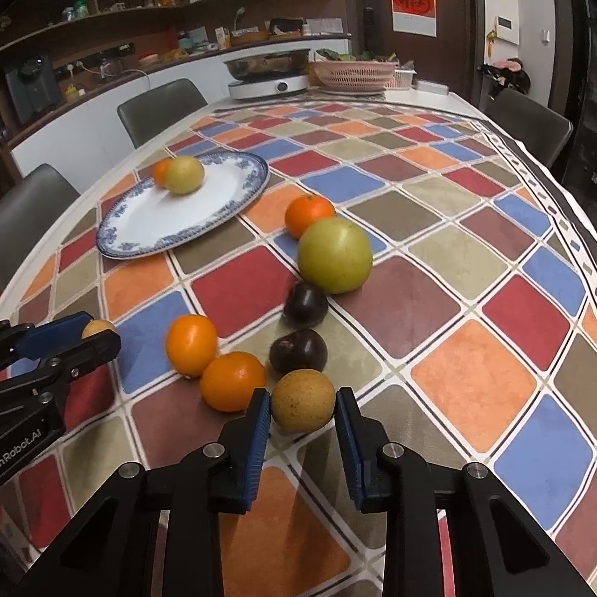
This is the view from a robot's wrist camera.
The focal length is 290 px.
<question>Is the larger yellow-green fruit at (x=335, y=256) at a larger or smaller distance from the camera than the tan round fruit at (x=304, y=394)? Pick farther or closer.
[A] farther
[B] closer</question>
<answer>A</answer>
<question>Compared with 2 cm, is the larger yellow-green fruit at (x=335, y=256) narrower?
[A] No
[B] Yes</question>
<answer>A</answer>
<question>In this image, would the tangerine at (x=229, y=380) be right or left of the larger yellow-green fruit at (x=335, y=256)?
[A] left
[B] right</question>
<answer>A</answer>
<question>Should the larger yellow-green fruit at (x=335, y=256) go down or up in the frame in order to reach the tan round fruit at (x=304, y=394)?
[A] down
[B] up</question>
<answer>A</answer>
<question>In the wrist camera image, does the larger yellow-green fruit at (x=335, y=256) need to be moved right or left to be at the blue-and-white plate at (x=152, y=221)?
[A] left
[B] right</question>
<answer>A</answer>
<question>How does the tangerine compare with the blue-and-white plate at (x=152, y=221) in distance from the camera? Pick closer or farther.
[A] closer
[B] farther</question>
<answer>A</answer>
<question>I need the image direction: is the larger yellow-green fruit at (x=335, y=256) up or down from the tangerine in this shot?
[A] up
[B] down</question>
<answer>A</answer>
